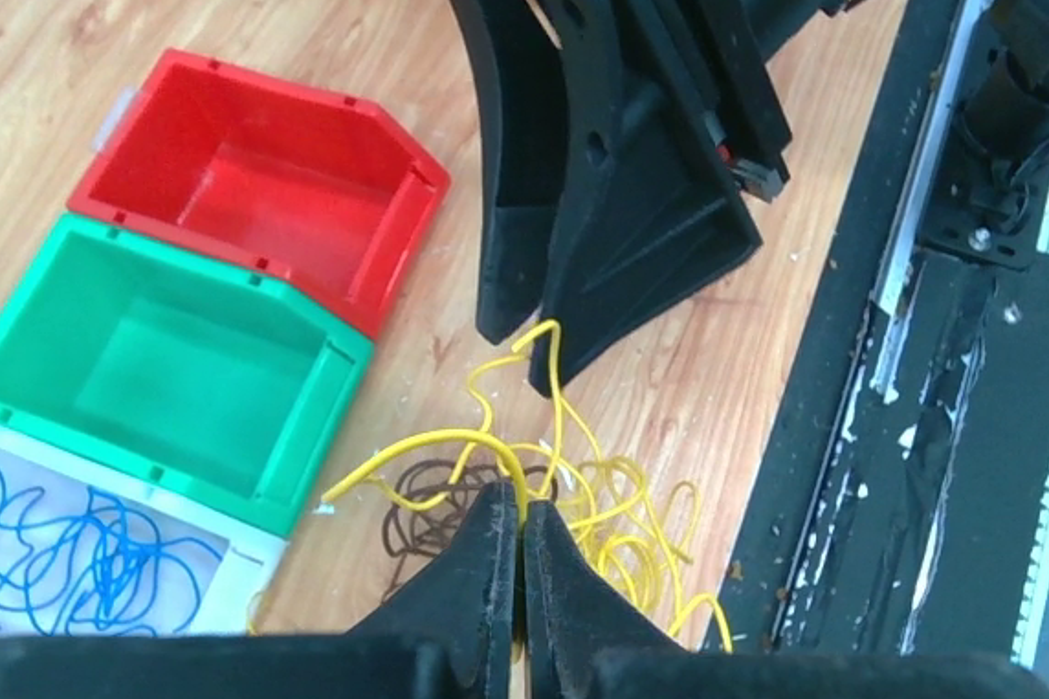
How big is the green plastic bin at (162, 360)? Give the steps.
Physical size ≈ 18.4 cm
Opposite edges: (11, 301), (337, 431)
Size in the image = √((337 - 11)² + (431 - 301)²) = 351 px
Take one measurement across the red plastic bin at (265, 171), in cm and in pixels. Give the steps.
Physical size ≈ 18.4 cm
Opposite edges: (125, 114), (420, 241)
Size in the image = √((420 - 125)² + (241 - 114)²) = 321 px
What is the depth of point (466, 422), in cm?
47.4
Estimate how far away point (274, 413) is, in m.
0.478
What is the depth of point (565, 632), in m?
0.083
